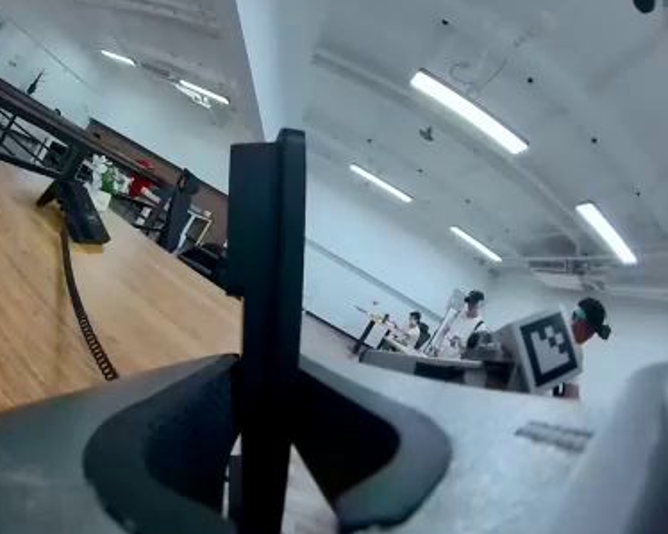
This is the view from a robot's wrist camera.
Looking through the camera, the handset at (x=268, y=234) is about nine centimetres away.
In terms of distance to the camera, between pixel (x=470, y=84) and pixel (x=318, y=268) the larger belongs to pixel (x=318, y=268).
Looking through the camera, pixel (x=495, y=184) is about four hundred forty centimetres away.
